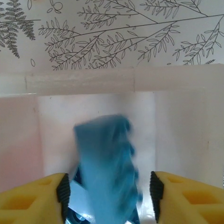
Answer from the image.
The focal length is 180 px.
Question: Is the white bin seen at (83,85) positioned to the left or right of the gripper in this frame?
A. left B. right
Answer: A. left

